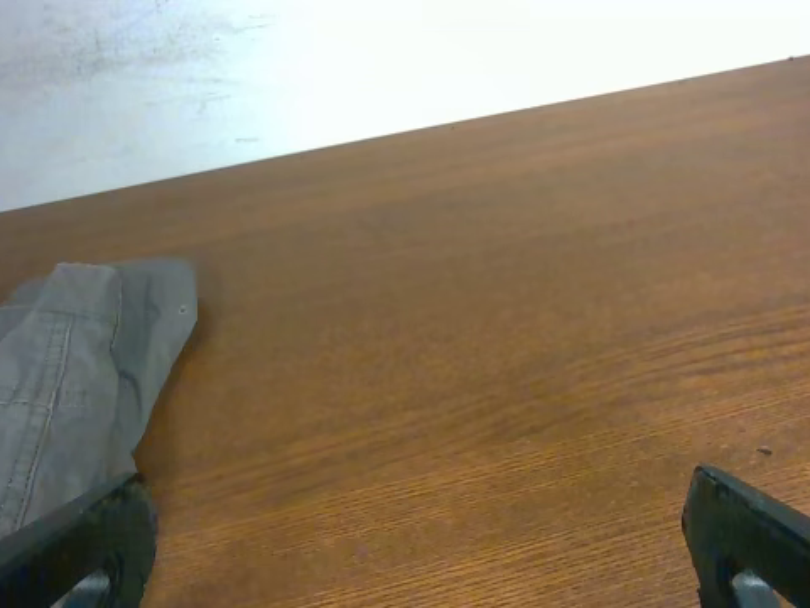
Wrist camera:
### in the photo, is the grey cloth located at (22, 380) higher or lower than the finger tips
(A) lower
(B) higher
B

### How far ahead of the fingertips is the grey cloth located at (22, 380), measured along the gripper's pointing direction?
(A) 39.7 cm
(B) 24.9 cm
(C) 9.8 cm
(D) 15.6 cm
D

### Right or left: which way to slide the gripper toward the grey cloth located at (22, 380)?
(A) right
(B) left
B

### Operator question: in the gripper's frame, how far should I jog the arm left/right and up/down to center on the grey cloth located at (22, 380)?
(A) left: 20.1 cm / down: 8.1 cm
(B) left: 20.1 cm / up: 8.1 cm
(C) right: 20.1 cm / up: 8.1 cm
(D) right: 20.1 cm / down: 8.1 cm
A

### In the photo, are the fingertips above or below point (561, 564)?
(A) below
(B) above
B

